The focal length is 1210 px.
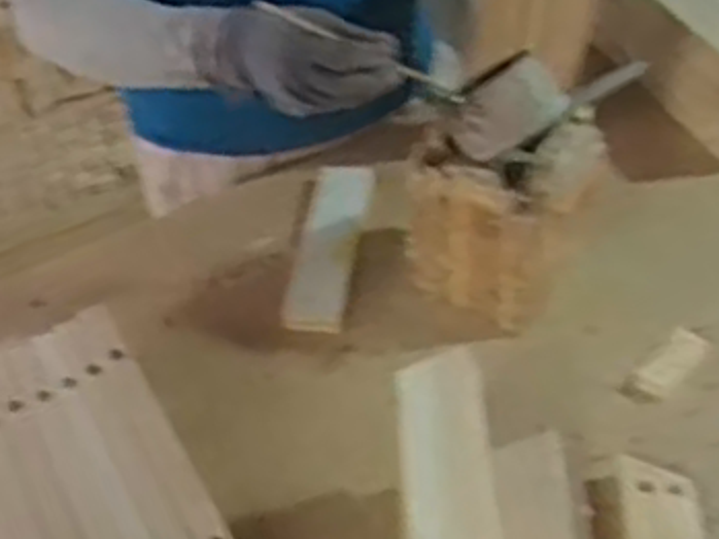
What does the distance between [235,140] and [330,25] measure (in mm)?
353

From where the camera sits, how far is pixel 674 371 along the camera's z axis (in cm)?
87.3

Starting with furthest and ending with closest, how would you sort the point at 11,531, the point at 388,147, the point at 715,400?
the point at 388,147 → the point at 715,400 → the point at 11,531

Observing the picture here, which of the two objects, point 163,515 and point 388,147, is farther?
point 388,147

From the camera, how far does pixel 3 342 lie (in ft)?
3.018

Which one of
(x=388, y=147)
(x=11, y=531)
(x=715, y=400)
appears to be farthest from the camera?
(x=388, y=147)

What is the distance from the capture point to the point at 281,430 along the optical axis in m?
0.904

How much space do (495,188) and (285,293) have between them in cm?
20.9

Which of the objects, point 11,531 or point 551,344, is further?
point 551,344

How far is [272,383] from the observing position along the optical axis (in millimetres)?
922

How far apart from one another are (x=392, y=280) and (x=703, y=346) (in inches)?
9.53

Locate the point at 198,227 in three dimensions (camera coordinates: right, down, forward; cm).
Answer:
(-13.9, -3.7, 103.0)

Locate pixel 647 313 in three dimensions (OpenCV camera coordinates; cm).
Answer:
(20.9, 3.0, 91.0)

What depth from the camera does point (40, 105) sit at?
1.987 meters

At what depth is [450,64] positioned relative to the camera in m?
1.221

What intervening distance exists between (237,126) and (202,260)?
0.711 feet

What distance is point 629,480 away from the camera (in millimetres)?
800

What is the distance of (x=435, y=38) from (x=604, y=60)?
0.167 metres

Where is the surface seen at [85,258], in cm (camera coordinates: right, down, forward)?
(-22.9, -1.0, 99.6)

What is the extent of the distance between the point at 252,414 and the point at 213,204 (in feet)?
0.732

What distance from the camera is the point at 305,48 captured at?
804 mm

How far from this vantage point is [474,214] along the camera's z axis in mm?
899
